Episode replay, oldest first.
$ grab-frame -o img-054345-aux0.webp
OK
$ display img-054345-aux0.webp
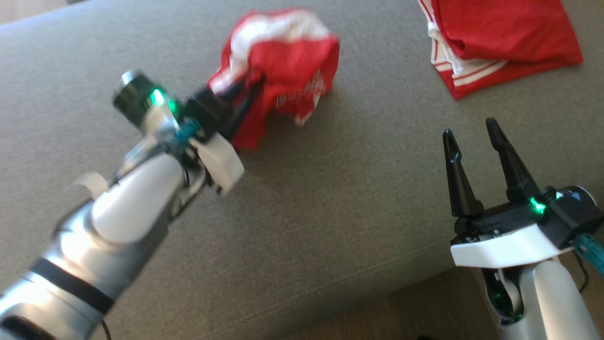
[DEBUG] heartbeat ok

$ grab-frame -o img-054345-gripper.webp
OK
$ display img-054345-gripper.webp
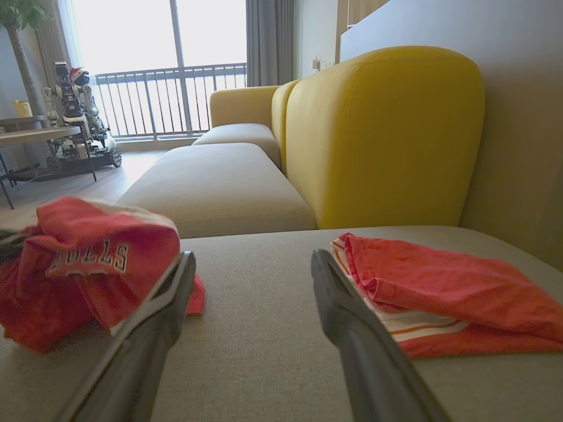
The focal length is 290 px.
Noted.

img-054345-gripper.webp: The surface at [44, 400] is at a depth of 203 mm.
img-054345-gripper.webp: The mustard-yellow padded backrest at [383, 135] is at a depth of 640 mm.
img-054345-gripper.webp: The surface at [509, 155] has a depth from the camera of 602 mm.
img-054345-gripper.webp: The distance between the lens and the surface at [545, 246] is 544 mm.
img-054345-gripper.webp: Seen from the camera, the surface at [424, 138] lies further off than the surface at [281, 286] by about 289 mm.
